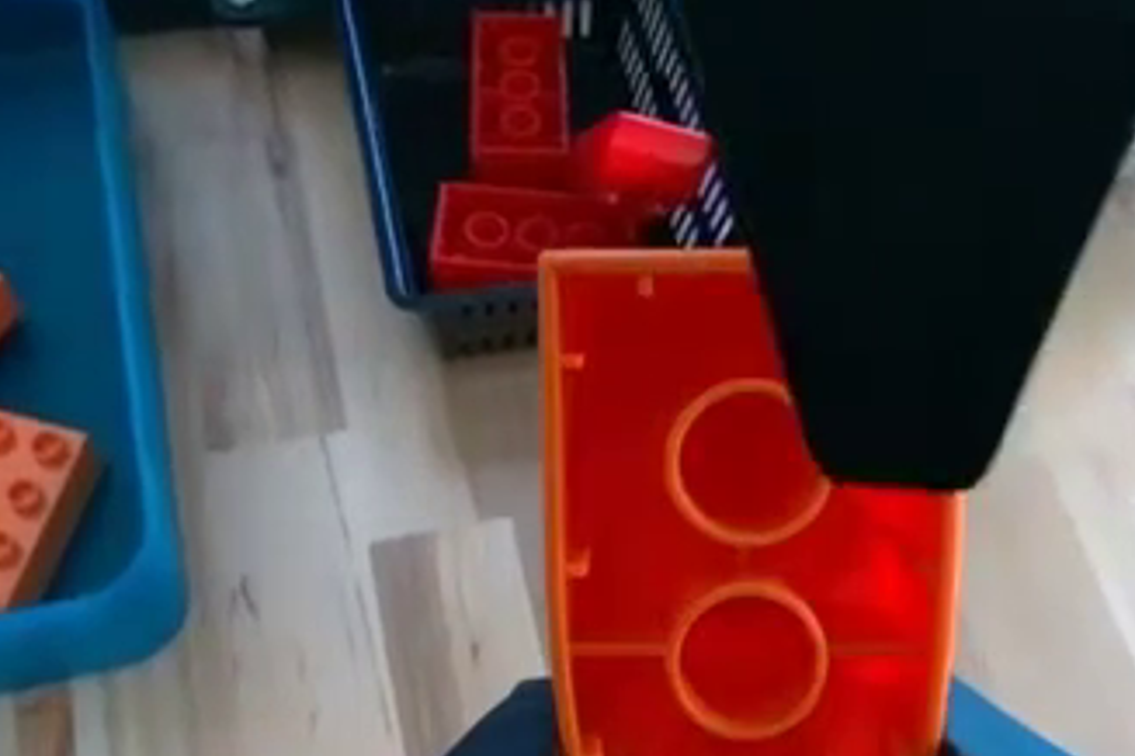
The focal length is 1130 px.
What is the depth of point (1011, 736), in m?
0.089
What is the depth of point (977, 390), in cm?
7.1
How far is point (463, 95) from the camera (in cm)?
40.9
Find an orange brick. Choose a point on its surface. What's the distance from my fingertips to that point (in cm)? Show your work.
Where the fingertips would meet: pixel (724, 723), depth ~ 10.9 cm
Orange brick: pixel (741, 705), depth ~ 9.1 cm
Ahead = object depth - fingertip depth = 9.1 - 10.9 = -1.8 cm
Right of the fingertips ~ 0.0 cm
Down from the fingertips ~ -0.4 cm
Straight-line distance = sqrt(ahead**2 + right**2 + down**2) = sqrt((-1.8)**2 + 0.0**2 + (-0.4)**2) = 1.8 cm
